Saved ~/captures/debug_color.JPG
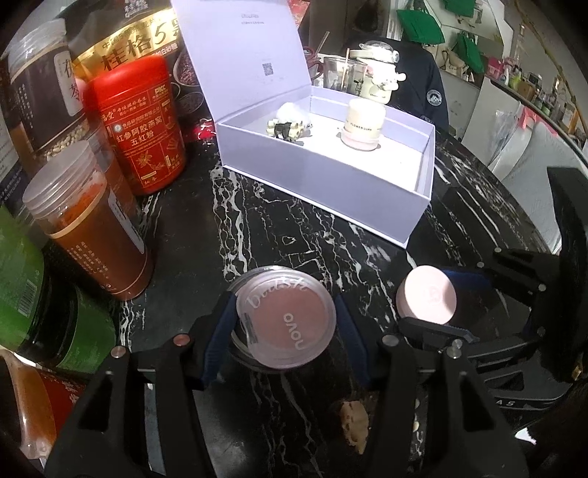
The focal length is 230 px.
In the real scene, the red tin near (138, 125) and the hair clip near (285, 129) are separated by 0.159m, point to point.
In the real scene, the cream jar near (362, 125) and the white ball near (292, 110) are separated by 0.095m, point to point.
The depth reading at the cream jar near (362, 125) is 0.259m.
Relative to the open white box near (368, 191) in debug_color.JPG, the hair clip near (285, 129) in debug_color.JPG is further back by 0.058m.
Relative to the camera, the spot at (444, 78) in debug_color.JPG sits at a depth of 1.438m.
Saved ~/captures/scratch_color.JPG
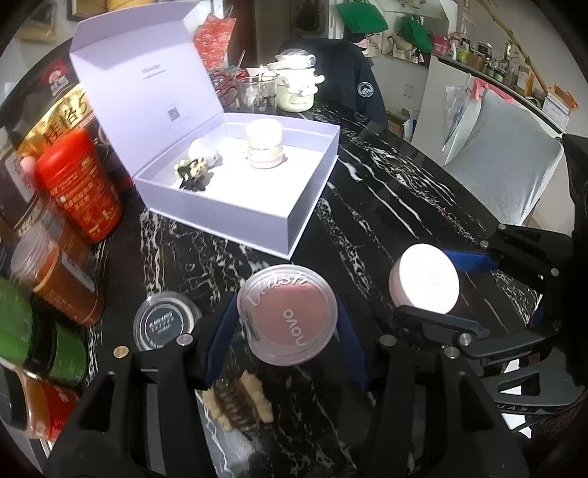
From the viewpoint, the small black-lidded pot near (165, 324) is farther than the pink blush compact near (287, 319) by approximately 0.047m.
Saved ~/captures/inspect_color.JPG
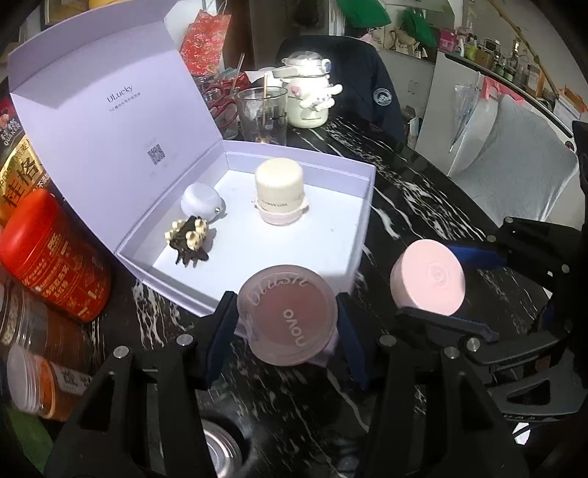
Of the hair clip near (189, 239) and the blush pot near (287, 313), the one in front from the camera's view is the blush pot.
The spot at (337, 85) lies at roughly 0.365m from the camera.
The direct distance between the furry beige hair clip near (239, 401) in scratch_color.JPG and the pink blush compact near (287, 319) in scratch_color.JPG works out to 0.075m.
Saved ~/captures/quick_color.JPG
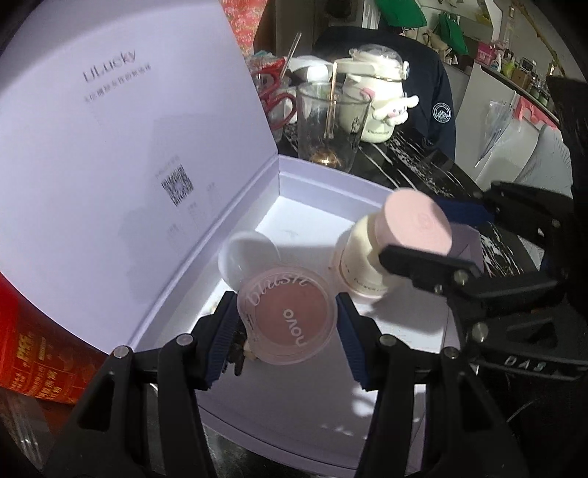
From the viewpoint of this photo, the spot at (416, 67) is 0.344m away.
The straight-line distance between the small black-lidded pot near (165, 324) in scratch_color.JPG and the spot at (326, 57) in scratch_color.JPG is 0.786m.
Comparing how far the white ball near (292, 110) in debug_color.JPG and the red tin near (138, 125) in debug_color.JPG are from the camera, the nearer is the red tin.
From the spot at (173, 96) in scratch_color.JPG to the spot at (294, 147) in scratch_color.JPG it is 0.226m.
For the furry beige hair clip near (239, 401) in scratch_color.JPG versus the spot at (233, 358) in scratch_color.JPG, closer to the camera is the furry beige hair clip near (239, 401) in scratch_color.JPG.
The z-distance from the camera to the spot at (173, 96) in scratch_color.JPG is 0.272m.
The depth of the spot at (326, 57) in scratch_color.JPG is 0.549m.
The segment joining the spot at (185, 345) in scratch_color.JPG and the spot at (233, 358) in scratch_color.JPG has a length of 0.121m.
